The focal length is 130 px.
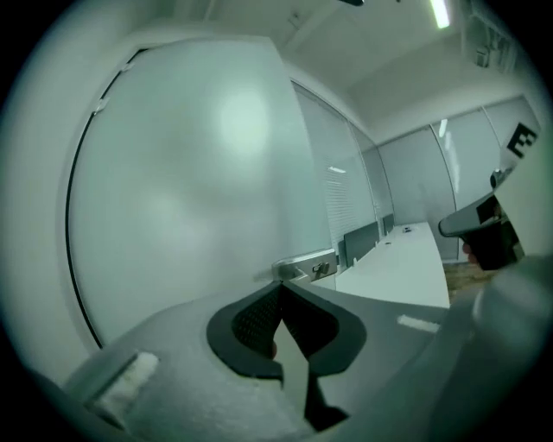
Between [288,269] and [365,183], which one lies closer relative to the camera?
[288,269]

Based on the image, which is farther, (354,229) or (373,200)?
(373,200)

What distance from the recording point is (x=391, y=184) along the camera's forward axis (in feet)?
6.290

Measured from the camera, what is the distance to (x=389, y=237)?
127.4cm

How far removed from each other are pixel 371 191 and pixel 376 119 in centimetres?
191.1

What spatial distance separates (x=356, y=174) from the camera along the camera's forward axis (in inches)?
45.19

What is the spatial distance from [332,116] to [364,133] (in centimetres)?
105.7

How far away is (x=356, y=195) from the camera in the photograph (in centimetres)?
107.4

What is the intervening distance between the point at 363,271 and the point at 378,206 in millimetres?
1119

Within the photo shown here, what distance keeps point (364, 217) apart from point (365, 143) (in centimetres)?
131.8

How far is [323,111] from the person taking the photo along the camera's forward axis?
1024 mm

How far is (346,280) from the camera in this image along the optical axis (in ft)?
2.139

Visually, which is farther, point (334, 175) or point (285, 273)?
point (334, 175)

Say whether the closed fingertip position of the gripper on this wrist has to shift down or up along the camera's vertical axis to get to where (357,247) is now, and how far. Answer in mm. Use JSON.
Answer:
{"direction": "down", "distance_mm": 159}

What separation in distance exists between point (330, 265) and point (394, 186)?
2641 millimetres

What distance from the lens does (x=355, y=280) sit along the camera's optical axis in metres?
0.634

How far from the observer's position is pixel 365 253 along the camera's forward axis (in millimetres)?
951

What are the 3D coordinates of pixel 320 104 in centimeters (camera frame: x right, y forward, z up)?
(43.7, 102.9, 114.9)

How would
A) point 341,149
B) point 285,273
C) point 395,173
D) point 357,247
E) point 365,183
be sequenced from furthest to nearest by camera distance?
point 395,173 > point 365,183 > point 341,149 > point 357,247 > point 285,273

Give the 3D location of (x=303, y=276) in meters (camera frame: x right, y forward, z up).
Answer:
(0.055, 0.258, -0.122)

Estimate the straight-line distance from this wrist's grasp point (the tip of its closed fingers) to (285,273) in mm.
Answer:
206

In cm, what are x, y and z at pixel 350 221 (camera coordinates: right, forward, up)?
(57.4, 95.2, -2.2)

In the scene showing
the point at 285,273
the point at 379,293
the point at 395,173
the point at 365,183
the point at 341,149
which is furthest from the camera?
the point at 395,173

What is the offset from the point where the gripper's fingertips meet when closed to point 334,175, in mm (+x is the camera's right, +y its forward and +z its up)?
(422, 799, 378)

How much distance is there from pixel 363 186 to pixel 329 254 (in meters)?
1.256

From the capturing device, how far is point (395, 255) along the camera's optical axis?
2.588 feet
